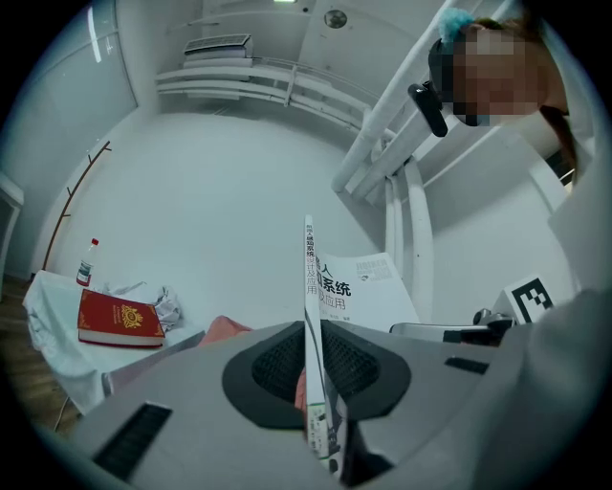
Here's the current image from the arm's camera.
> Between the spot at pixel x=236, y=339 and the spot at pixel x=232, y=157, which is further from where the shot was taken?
The spot at pixel x=232, y=157 is the farther one.
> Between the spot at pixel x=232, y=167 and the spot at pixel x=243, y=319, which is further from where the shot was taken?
The spot at pixel x=232, y=167 is the farther one.
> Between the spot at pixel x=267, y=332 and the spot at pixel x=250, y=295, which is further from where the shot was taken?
The spot at pixel x=250, y=295 is the farther one.
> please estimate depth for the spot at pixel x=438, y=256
It's roughly 61 cm from the lens.
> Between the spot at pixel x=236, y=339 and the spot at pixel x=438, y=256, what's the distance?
About 91 cm, straight-line.
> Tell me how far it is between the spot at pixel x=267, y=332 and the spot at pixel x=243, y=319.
approx 61 cm
